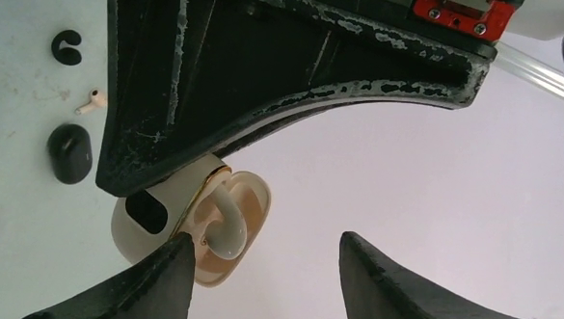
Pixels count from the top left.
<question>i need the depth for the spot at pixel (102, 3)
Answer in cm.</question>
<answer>The spot at pixel (102, 3) sits about 33.8 cm away.</answer>
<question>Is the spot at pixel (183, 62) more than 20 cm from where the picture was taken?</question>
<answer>no</answer>
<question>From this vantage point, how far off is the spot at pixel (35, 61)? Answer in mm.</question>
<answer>Somewhere near 301 mm.</answer>
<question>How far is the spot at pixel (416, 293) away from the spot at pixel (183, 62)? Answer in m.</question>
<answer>0.087 m</answer>
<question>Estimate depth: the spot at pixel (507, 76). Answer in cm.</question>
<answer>Its depth is about 84.9 cm.</answer>
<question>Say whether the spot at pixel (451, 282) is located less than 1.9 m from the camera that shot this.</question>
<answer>yes</answer>
